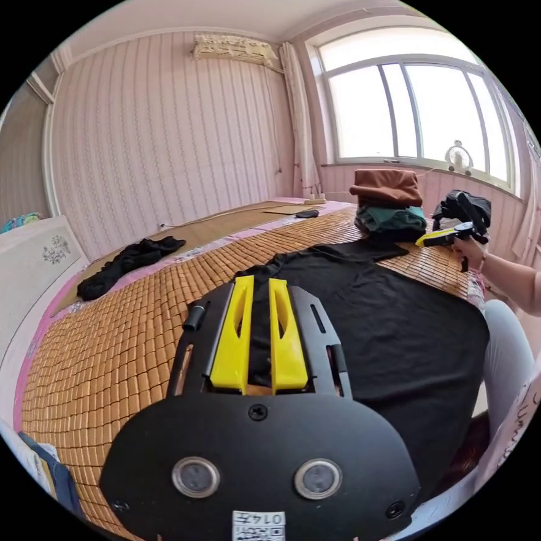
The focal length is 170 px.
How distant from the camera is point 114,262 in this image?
778mm

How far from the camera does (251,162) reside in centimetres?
197.2

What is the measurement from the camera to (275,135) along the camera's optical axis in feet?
6.491

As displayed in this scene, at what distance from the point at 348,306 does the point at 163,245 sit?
3.359 feet

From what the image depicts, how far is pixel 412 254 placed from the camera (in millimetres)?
557

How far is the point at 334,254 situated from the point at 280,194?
6.640 ft

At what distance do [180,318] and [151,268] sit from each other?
1.757 ft

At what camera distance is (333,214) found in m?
1.177

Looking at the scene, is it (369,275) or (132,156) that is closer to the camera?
(369,275)

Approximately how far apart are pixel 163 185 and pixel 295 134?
187.2cm

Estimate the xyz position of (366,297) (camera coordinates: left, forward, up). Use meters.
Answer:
(-0.238, 0.388, -0.065)

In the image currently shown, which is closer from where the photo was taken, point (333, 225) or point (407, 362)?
point (407, 362)

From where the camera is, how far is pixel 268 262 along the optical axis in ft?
1.997

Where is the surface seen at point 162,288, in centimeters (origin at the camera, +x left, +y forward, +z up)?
(41.1, 57.7, -6.6)

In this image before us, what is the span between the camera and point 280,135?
6.587ft

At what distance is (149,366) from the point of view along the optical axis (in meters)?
0.282

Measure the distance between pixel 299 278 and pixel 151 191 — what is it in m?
1.880

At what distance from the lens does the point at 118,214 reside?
1.337 metres

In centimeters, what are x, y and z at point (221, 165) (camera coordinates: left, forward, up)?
(56.9, 179.7, 125.8)

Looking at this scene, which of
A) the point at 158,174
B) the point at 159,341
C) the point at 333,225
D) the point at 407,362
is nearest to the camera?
the point at 407,362

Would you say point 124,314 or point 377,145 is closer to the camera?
point 124,314

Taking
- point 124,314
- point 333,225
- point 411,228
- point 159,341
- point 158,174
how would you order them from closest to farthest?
point 159,341 → point 124,314 → point 411,228 → point 333,225 → point 158,174

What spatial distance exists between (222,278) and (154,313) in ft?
0.853
